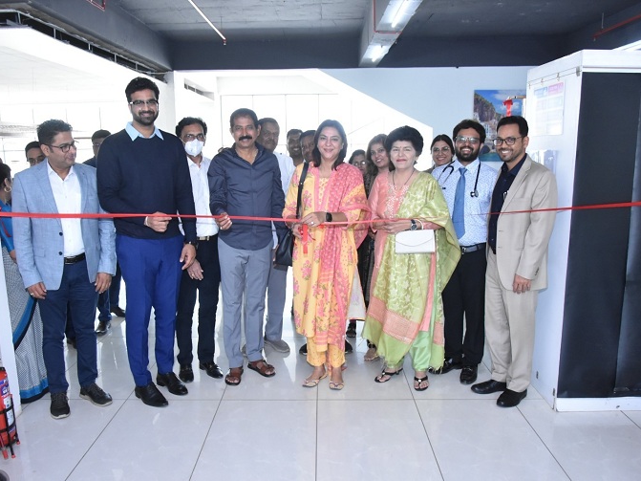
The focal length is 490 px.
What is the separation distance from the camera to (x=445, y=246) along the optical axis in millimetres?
3202

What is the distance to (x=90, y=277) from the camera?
2812 millimetres

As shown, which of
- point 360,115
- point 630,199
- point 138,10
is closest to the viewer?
point 630,199

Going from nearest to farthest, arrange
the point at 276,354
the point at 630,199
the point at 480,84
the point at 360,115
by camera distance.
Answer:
the point at 630,199, the point at 276,354, the point at 480,84, the point at 360,115

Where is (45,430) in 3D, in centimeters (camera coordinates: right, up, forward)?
(-150, -103, 263)

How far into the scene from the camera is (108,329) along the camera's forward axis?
4223 mm

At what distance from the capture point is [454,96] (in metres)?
8.70

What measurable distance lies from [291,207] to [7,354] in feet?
6.01

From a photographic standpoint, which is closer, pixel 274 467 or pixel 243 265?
pixel 274 467

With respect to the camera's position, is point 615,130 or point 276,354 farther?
point 276,354

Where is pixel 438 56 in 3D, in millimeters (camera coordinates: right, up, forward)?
(2102, 3260, 8826)

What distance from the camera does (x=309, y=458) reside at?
2402 millimetres

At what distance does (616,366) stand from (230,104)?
11.8 meters

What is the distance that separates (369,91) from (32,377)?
7.27 meters

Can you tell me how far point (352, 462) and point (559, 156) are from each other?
203cm

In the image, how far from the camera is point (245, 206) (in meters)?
3.08

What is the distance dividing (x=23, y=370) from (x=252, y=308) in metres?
1.42

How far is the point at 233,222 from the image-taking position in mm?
3051

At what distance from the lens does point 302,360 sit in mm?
3597

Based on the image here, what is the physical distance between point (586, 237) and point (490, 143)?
633 cm

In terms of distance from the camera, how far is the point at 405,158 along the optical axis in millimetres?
2978

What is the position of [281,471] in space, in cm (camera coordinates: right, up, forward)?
(-18, -108, 230)

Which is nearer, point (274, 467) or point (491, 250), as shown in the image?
point (274, 467)
